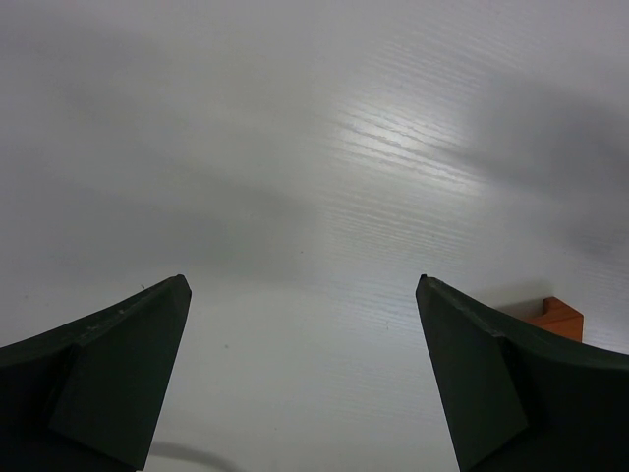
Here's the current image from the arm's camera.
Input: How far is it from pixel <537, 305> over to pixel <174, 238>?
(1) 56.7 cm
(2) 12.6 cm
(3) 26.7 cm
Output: 3
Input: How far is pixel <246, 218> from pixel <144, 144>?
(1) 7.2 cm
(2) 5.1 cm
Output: 1
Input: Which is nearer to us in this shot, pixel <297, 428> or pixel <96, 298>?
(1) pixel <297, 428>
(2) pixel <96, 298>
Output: 2
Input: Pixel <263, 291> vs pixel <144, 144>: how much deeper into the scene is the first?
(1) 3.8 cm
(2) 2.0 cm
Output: 1
